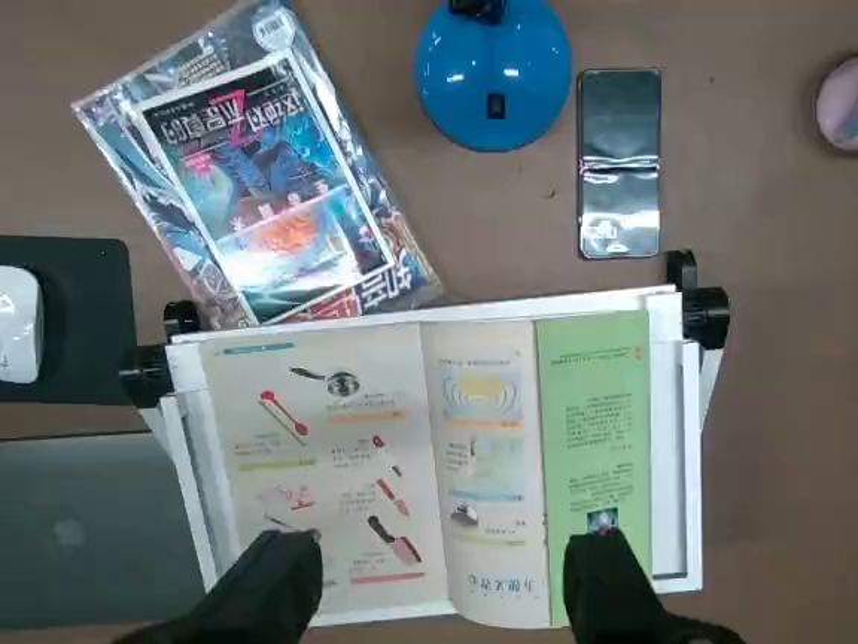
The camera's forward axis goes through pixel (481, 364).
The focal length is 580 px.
> Please state where the black phone is relative to the camera as three numbers (x, y, z) in centimetres, using axes x right, y down, z forward.
[12.6, -19.0, 52.8]
> where is the glossy magazine relative to the camera? answer as x, y, z in centimetres, using x right, y down, z forward.
[-20.0, -18.2, 50.4]
> Tell me the x, y and z of the book as seen from the camera, in centimetres, with x right, y down, z forward.
[-2.6, 6.4, 44.0]
